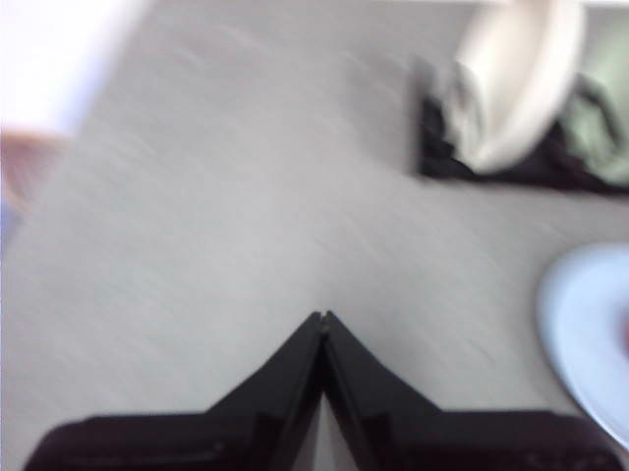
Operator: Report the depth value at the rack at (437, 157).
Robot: Estimated at 505 millimeters.
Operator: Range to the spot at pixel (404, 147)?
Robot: Its depth is about 547 millimeters.
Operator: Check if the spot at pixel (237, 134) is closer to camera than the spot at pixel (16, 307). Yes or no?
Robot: no
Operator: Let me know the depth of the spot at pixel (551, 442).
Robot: About 52 millimeters from the camera.
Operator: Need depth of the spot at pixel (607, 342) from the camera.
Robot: About 392 millimeters.
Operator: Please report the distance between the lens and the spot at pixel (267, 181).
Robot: Approximately 516 millimeters.
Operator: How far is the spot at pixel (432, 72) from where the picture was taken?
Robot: Estimated at 639 millimeters.
